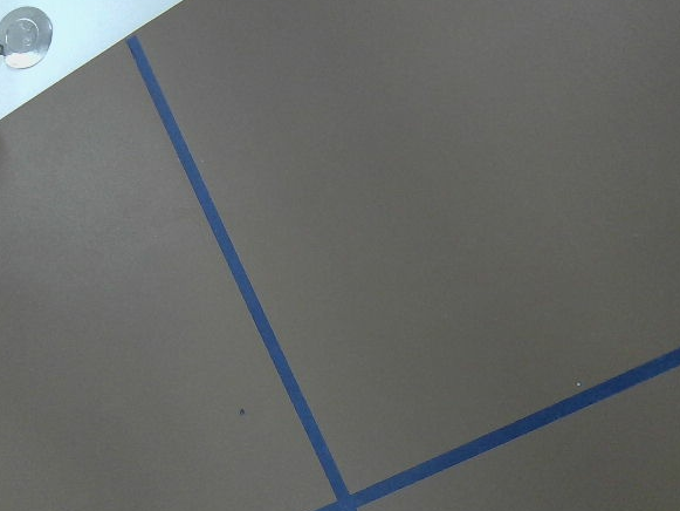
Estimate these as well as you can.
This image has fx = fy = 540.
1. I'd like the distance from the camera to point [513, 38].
0.380 m
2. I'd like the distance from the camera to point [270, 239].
0.412 m
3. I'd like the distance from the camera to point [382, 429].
0.389 m
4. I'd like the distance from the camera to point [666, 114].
0.358 m
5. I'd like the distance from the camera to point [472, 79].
0.385 m
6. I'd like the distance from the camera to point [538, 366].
0.368 m
